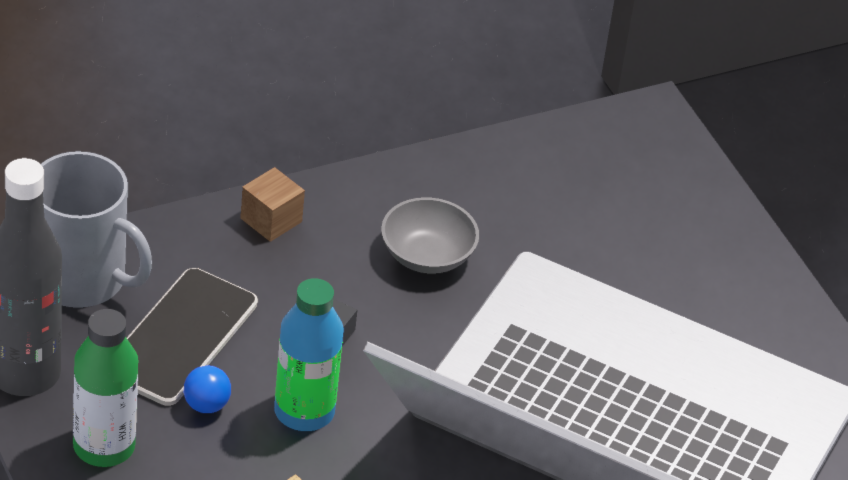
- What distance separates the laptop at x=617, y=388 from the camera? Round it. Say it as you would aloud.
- nine feet
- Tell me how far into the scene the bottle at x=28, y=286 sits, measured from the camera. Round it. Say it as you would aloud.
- eight feet
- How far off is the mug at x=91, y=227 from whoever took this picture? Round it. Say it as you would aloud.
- eight feet
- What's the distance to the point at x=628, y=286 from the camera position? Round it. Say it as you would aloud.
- nine feet
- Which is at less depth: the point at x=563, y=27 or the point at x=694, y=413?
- the point at x=694, y=413
